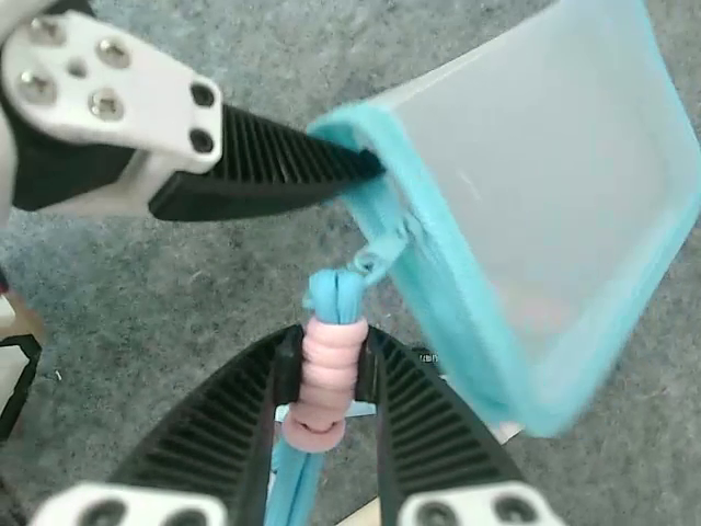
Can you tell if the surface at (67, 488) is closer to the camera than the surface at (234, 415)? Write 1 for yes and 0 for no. 0
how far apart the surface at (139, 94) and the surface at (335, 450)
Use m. about 0.205 meters
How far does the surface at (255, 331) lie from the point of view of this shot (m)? about 0.253 meters
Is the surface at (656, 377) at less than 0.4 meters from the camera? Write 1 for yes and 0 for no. 1
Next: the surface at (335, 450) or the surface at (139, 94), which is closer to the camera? the surface at (139, 94)
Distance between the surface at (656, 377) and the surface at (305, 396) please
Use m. about 0.234 meters
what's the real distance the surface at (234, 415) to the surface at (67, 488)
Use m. about 0.201 meters
